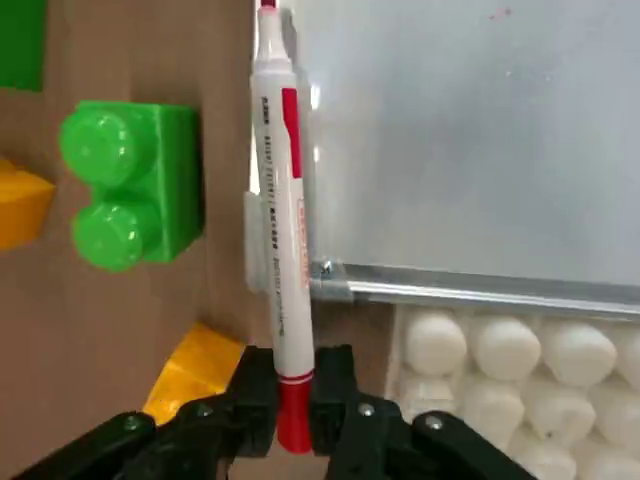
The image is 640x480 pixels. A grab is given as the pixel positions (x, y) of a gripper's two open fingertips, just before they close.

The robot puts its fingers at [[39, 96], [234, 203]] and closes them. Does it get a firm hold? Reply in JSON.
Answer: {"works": true}

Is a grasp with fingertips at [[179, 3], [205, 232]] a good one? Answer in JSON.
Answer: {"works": false, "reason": "slips"}

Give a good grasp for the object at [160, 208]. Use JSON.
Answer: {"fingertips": [[79, 182], [207, 176]]}

